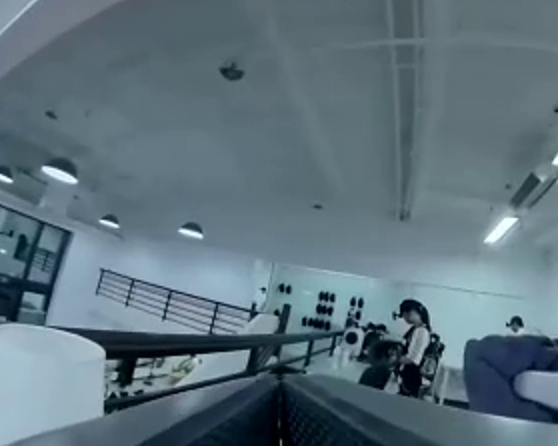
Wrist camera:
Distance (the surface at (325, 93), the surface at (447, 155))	5.7 ft
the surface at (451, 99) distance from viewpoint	8.5 ft
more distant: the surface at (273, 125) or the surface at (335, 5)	the surface at (273, 125)
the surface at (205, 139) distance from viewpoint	13.6 ft
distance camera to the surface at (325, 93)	9.6 ft
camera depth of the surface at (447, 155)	11.2 ft
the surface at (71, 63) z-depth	9.5 ft
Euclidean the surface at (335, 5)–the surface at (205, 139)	8.6 ft
